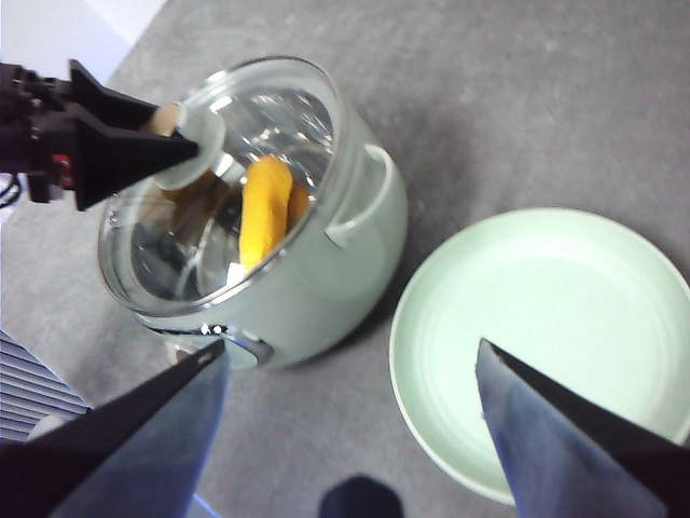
**What's the z-distance of the corn at [264, 212] from the camera? (Unit: centimeters) No need to be exact. Tell me briefly.**
Around 41 cm.

**How far is the plate at [538, 325] from me, looking through this camera? (Unit: centimeters) No need to be exact. Answer in a sentence.**
The camera is 35 cm from the plate at [538, 325].

**Which is closest to the camera between the spot at pixel [39, 249] and the spot at pixel [139, 307]? Tell me briefly.**
the spot at pixel [139, 307]

**Which is nearest the camera out of the spot at pixel [311, 342] and the spot at pixel [149, 451]? Answer in a sentence.**
The spot at pixel [149, 451] is closer.

**Can you estimate how far the corn at [264, 212] is from the plate at [538, 325]? (Unit: centimeters) No need to be exact. Tell me briefly.**
Looks like 23 cm.

**Is the spot at pixel [650, 239] at less than 70 cm from the camera?**
Yep.

**Can you tell how far the spot at pixel [568, 354] is from the camera? (Unit: centimeters) No need to be exact. Tell me briefly.**
About 33 cm from the camera.

**How far back from the lens is the spot at pixel [660, 218]? (Unit: centimeters) No need to be exact. Answer in a sentence.**
The depth is 35 cm.

